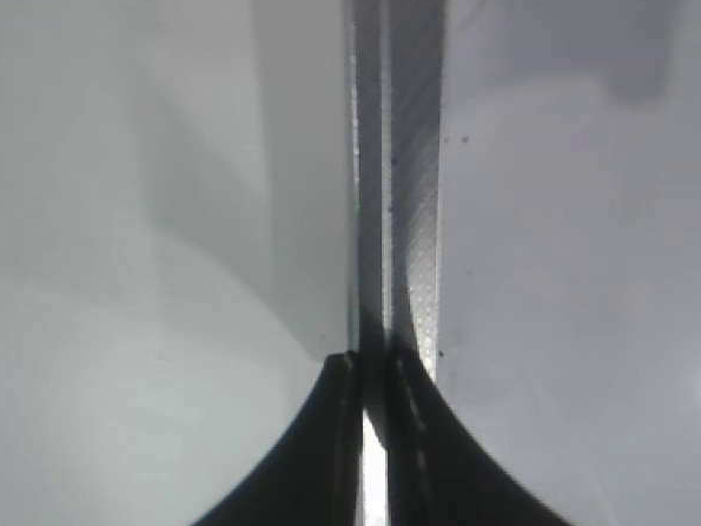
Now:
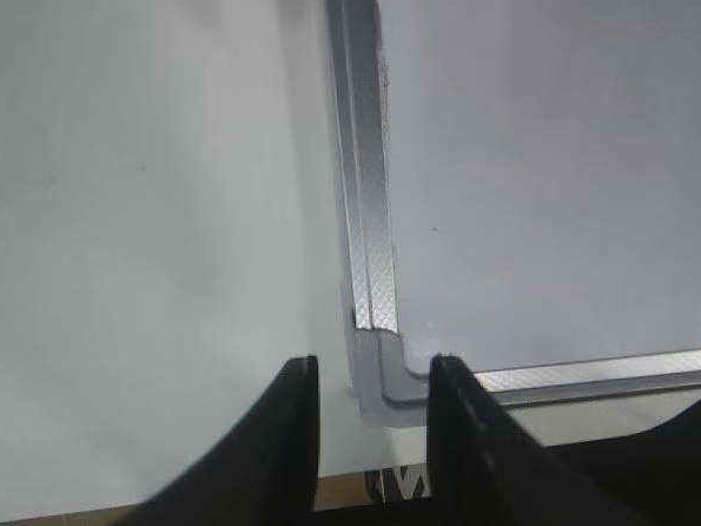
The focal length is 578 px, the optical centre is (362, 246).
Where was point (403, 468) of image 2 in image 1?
out of view
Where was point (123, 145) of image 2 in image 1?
out of view
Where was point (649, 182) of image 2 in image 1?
out of view
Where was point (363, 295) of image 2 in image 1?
out of view
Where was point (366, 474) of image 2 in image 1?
out of view
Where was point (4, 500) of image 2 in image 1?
out of view
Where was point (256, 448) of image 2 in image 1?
on the gripper
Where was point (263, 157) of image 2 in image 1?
out of view
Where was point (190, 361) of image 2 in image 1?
out of view
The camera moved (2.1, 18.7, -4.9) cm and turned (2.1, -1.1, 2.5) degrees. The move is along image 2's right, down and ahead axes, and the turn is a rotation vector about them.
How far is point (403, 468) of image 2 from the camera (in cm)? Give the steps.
In image 1: out of view, so can't triangulate
Depth by eye ≈ 33.0 cm
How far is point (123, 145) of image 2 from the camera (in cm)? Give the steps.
In image 1: out of view, so can't triangulate
Depth by eye ≈ 25.7 cm
